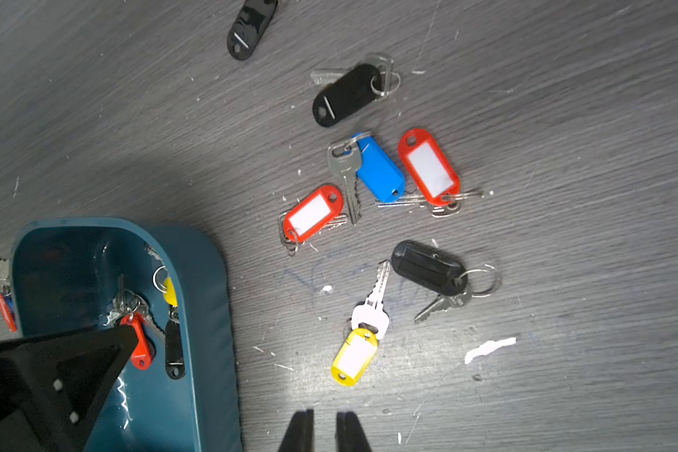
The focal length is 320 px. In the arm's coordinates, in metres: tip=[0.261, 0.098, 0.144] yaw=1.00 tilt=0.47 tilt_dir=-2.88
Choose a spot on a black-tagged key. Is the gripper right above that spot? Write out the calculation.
Black-tagged key: at (429, 267)
Where the gripper would land: (405, 290)
Offset right in the image ≈ 0.015 m
Offset up in the image ≈ 0.018 m
Image right, in the arm's axes = (cos(yaw), sin(yaw)) = (cos(1.00), sin(1.00)) = (0.540, 0.841)
Image up, in the arm's axes = (-sin(yaw), cos(yaw)) = (-0.841, 0.540)
Move = offset right × image right + offset up × image up = 0.015 × (0.540, 0.841) + 0.018 × (-0.841, 0.540) = (-0.007, 0.022) m
Goal = tip + move = (0.261, 0.098) + (-0.007, 0.022) = (0.254, 0.120) m
Distance to move = √((-0.007)² + 0.022²) = 0.023 m
Lined up (within 0.02 m)? 0.023 ≥ 0.02, so no
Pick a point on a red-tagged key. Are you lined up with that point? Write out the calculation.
Red-tagged key: at (435, 177)
Where the gripper would land: (405, 290)
Offset right in the image ≈ 0.016 m
Offset up in the image ≈ 0.071 m
Image right, in the arm's axes = (cos(yaw), sin(yaw)) = (cos(1.00), sin(1.00)) = (0.540, 0.841)
Image up, in the arm's axes = (-sin(yaw), cos(yaw)) = (-0.841, 0.540)
Move = offset right × image right + offset up × image up = 0.016 × (0.540, 0.841) + 0.071 × (-0.841, 0.540) = (-0.051, 0.052) m
Goal = tip + move = (0.261, 0.098) + (-0.051, 0.052) = (0.210, 0.150) m
Distance to move = √((-0.051)² + 0.052²) = 0.073 m
Lined up (within 0.02 m)? 0.073 ≥ 0.02, so no
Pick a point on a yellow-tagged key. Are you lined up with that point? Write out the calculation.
Yellow-tagged key: at (362, 345)
Where the gripper would land: (405, 290)
Offset right in the image ≈ -0.028 m
Offset up in the image ≈ -0.039 m
Image right, in the arm's axes = (cos(yaw), sin(yaw)) = (cos(1.00), sin(1.00)) = (0.540, 0.841)
Image up, in the arm's axes = (-sin(yaw), cos(yaw)) = (-0.841, 0.540)
Move = offset right × image right + offset up × image up = -0.028 × (0.540, 0.841) + (-0.039) × (-0.841, 0.540) = (0.018, -0.045) m
Goal = tip + move = (0.261, 0.098) + (0.018, -0.045) = (0.279, 0.053) m
Distance to move = √(0.018² + (-0.045)²) = 0.048 m
Lined up (within 0.02 m)? 0.048 ≥ 0.02, so no
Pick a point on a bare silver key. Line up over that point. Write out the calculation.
Bare silver key: at (345, 161)
Where the gripper would land: (405, 290)
Offset right in the image ≈ -0.042 m
Offset up in the image ≈ 0.081 m
Image right, in the arm's axes = (cos(yaw), sin(yaw)) = (cos(1.00), sin(1.00)) = (0.540, 0.841)
Image up, in the arm's axes = (-sin(yaw), cos(yaw)) = (-0.841, 0.540)
Move = offset right × image right + offset up × image up = -0.042 × (0.540, 0.841) + 0.081 × (-0.841, 0.540) = (-0.091, 0.008) m
Goal = tip + move = (0.261, 0.098) + (-0.091, 0.008) = (0.170, 0.106) m
Distance to move = √((-0.091)² + 0.008²) = 0.091 m
Lined up already (within 0.02 m)? 0.091 ≥ 0.02, so no
